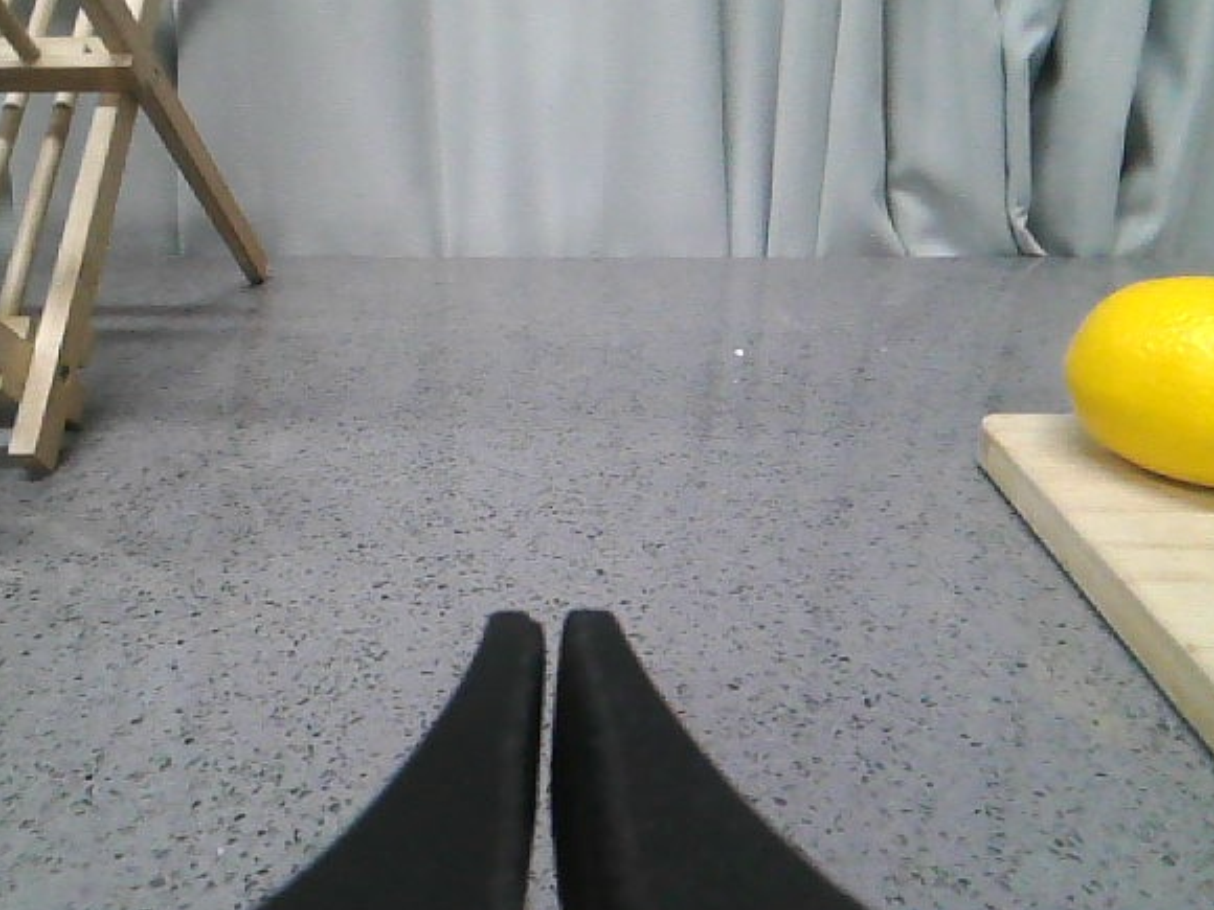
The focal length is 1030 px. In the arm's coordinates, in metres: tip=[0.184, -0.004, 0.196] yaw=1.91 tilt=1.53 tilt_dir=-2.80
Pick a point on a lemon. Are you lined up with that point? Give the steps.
Lemon: at (1158, 375)
Where the gripper would land if it went straight down: below the picture
Offset right in the picture ≈ 0.184 m
Offset up in the picture ≈ 0.193 m
Picture right, in the arm's axes = (cos(yaw), sin(yaw)) = (cos(1.91), sin(1.91)) = (-0.333, 0.943)
Picture up, in the arm's axes = (-sin(yaw), cos(yaw)) = (-0.943, -0.333)
Move = offset right × picture right + offset up × picture up = 0.184 × (-0.333, 0.943) + 0.193 × (-0.943, -0.333) = (-0.243, 0.109) m
New position = tip + move = (0.184, -0.004) + (-0.243, 0.109) = (-0.059, 0.105) m
Length of the move = √((-0.243)² + 0.109²) = 0.266 m
Lined up (within 0.02 m)? 0.266 ≥ 0.02, so no
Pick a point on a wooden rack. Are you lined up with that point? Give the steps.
Wooden rack: at (86, 220)
Where the gripper would land if it went straight down: below the picture
Offset right in the picture ≈ -0.186 m
Offset up in the picture ≈ 0.324 m
Picture right, in the arm's axes = (cos(yaw), sin(yaw)) = (cos(1.91), sin(1.91)) = (-0.333, 0.943)
Picture up, in the arm's axes = (-sin(yaw), cos(yaw)) = (-0.943, -0.333)
Move = offset right × picture right + offset up × picture up = -0.186 × (-0.333, 0.943) + 0.324 × (-0.943, -0.333) = (-0.244, -0.283) m
New position = tip + move = (0.184, -0.004) + (-0.244, -0.283) = (-0.060, -0.287) m
Length of the move = √((-0.244)² + (-0.283)²) = 0.374 m
Lined up (within 0.02 m)? 0.374 ≥ 0.02, so no
